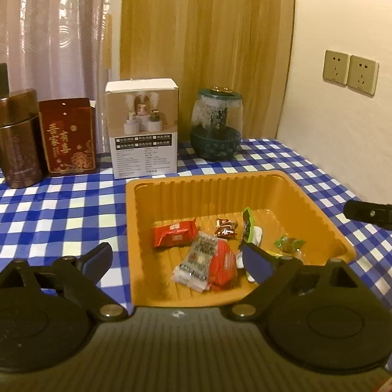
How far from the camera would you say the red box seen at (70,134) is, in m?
0.379 m.
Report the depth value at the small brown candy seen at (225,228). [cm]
32.9 cm.
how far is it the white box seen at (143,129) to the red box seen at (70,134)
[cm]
14.7 cm.
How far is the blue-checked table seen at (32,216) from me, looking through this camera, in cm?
31.1 cm.
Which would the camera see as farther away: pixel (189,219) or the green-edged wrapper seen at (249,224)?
Pixel (189,219).
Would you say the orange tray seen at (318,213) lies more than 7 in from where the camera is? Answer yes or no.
Yes.
